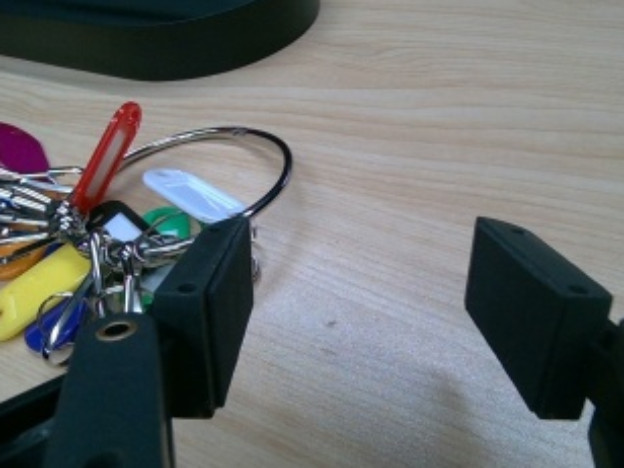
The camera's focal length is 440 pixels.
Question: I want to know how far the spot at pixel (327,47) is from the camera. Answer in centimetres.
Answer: 24.0 cm.

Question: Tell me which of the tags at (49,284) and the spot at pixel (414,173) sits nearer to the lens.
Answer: The tags at (49,284).

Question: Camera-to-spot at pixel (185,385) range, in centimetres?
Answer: 7.3 cm.

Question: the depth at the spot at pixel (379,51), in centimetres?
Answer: 23.2 cm.

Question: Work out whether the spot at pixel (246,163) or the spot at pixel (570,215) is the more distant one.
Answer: The spot at pixel (246,163).

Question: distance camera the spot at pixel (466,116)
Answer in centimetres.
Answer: 18.9 cm.

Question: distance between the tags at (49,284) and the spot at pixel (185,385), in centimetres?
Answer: 9.6 cm.

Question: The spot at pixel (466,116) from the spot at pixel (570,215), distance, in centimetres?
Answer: 6.4 cm.

